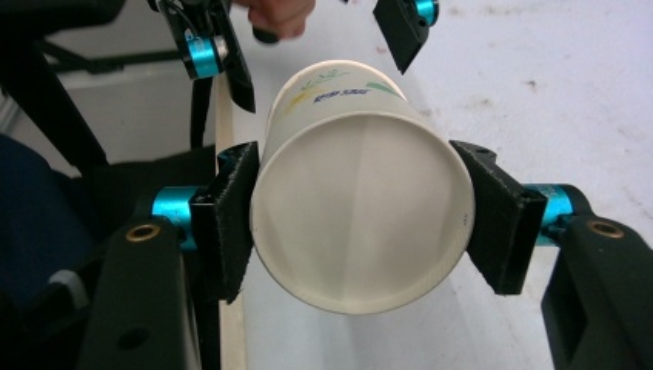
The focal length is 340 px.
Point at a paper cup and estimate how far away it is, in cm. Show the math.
Position in the image: (364, 196)
Opposite edges: (266, 269), (427, 125)
Size in the image = √((427 − 266)² + (269 − 125)²) = 216 px
True size ≈ 5.4 cm
Distance = focal length × true size ÷ size in the image = 340 × 5.4 ÷ 216 = 8.5 cm
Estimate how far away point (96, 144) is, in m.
0.500
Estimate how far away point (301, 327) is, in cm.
18.5
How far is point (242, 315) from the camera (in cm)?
19.0
